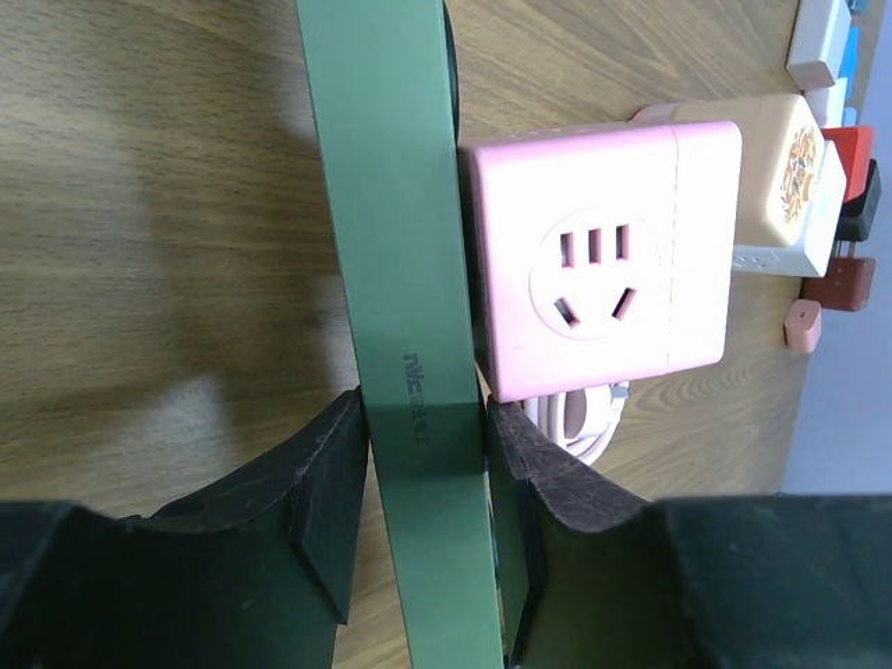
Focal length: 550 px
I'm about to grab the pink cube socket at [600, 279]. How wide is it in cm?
5.8

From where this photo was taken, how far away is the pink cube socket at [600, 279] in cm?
12.1

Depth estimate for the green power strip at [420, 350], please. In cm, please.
12.5

